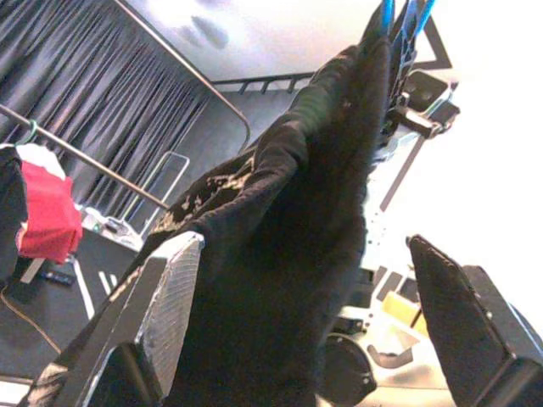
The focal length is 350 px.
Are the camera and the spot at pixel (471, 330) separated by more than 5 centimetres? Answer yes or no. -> yes
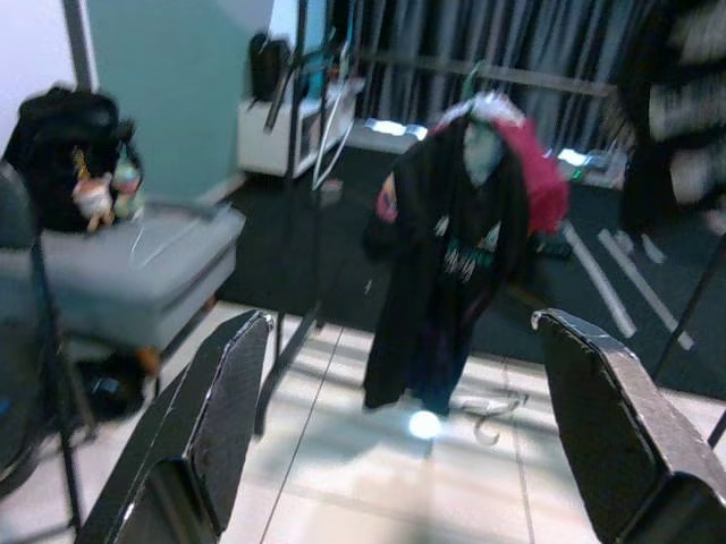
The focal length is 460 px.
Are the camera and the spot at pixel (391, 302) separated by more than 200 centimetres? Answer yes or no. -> no
